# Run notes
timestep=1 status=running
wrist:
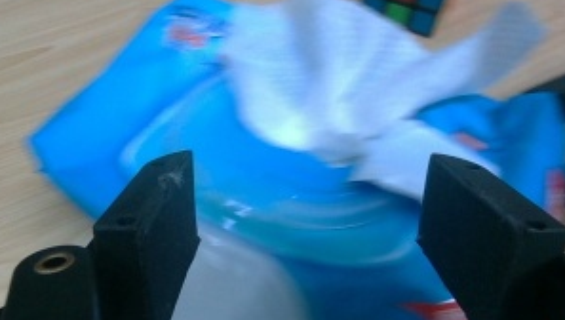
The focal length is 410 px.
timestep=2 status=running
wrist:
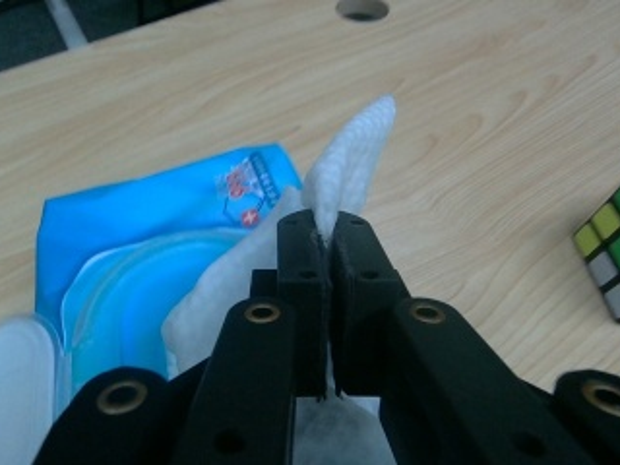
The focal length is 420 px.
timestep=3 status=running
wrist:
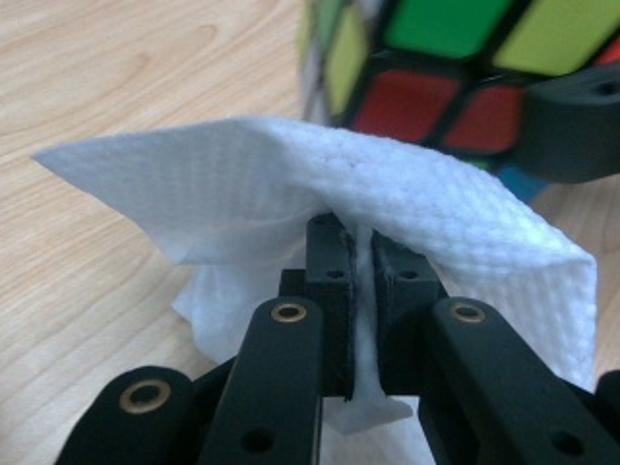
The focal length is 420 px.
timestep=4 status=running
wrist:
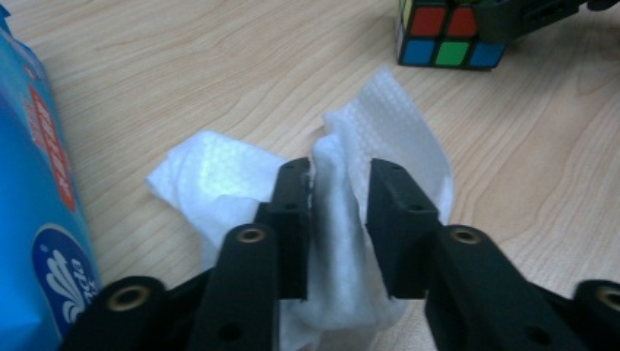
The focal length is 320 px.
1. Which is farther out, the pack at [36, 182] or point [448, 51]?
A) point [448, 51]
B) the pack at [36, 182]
A) point [448, 51]
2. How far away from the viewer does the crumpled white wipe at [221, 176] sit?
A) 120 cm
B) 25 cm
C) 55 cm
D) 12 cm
D) 12 cm
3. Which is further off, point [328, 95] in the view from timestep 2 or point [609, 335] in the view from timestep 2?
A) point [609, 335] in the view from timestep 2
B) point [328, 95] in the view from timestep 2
B) point [328, 95] in the view from timestep 2
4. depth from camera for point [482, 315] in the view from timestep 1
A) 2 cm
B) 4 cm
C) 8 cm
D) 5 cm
C) 8 cm
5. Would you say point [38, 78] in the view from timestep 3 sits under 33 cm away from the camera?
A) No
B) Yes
B) Yes
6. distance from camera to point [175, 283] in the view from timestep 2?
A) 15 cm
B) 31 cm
A) 15 cm
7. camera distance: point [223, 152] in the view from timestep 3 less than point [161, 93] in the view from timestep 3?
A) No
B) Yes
B) Yes
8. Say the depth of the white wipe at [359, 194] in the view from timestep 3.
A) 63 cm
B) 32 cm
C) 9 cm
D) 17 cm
C) 9 cm
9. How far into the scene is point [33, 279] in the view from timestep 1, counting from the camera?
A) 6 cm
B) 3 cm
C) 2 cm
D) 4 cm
A) 6 cm
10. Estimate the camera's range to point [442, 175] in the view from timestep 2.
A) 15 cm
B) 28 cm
B) 28 cm
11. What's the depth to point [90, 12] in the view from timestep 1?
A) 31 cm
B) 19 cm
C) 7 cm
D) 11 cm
A) 31 cm
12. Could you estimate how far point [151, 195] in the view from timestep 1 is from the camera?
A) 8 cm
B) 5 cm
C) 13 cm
A) 8 cm
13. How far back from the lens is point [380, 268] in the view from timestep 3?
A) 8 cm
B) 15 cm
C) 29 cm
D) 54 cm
A) 8 cm
